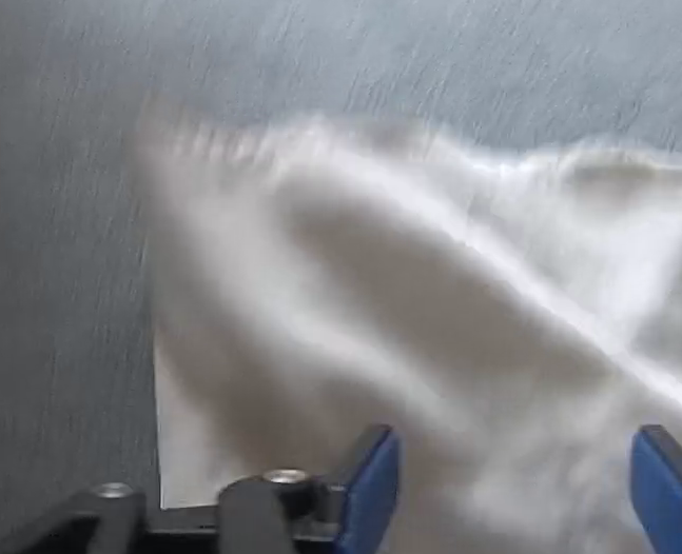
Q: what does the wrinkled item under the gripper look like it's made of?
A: It looks like a soft, thin woven fabric.
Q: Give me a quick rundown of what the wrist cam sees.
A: A wrinkled, pale piece of cloth is spread over a plain grey surface and runs out of frame. The gripper's blue-tipped fingers and black linkage show along the bottom edge. The picture is a bit blurry, especially on the cloth.
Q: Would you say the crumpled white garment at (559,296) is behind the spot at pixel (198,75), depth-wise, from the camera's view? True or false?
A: false
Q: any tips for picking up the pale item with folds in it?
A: Pinch a raised fold or a loose edge and lift slowly so it doesn't slip or bunch up.
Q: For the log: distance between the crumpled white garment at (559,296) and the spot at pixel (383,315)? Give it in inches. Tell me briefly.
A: 2.0 in
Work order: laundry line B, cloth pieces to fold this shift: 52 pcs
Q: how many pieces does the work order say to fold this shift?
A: 52 pcs
